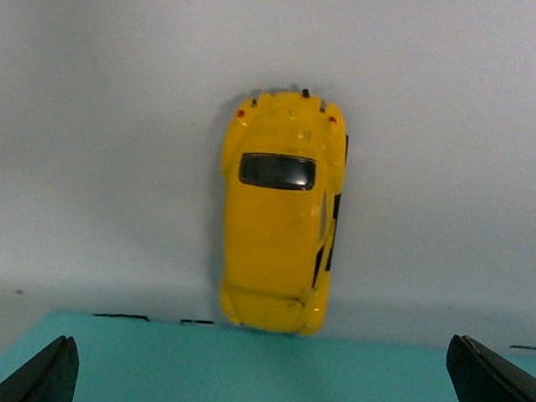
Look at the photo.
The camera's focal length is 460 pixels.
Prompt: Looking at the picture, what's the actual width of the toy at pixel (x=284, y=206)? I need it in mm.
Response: ~43 millimeters.

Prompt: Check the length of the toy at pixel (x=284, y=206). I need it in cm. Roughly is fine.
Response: ~10 centimeters.

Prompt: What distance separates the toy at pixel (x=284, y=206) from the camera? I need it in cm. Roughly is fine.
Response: ~16 centimeters.

